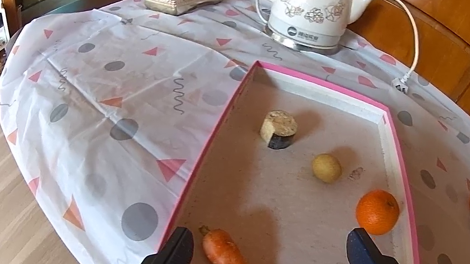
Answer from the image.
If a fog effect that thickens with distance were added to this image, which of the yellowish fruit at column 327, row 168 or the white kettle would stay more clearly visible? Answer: the yellowish fruit
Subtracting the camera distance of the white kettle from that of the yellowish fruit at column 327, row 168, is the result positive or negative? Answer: negative
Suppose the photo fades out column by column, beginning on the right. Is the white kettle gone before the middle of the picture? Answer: yes
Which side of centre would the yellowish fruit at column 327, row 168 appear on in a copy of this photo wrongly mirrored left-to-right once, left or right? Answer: left
